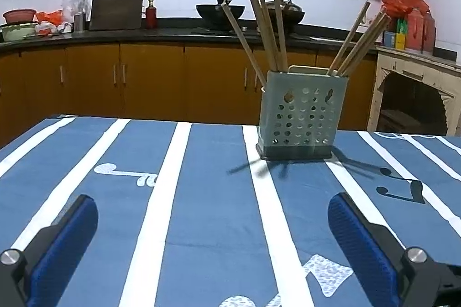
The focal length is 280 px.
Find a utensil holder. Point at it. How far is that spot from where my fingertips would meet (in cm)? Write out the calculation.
Where the fingertips would meet: at (213, 193), depth ≈ 13.1 cm
Utensil holder: at (302, 101), depth ≈ 41.6 cm
Forward = object depth − fingertip depth = 41.6 − 13.1 = 28.5 cm
Right of the fingertips ≈ 13.6 cm
Down from the fingertips ≈ -6.3 cm
Distance = √(forward² + right² + down²) = √(28.5² + 13.6² + (-6.3)²) = 32.2 cm
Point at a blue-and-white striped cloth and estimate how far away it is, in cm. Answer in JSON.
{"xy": [213, 293], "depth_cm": 20.6}
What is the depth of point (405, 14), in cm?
169.3
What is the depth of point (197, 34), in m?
1.528
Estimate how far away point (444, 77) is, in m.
0.868
